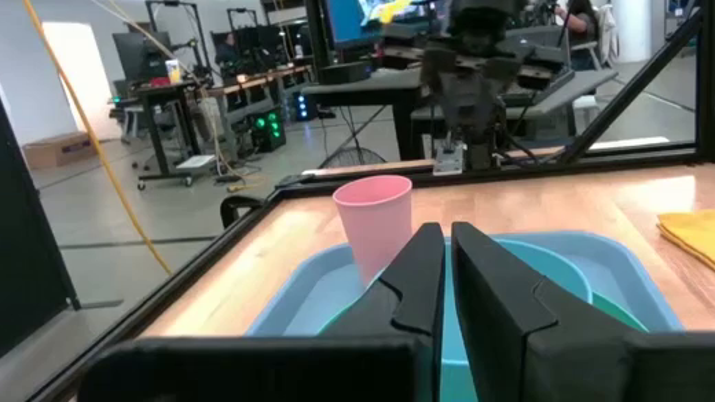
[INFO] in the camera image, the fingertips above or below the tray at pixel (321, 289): above
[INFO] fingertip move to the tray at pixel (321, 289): 102 mm left, 262 mm down and 335 mm forward
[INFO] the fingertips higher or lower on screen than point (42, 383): higher
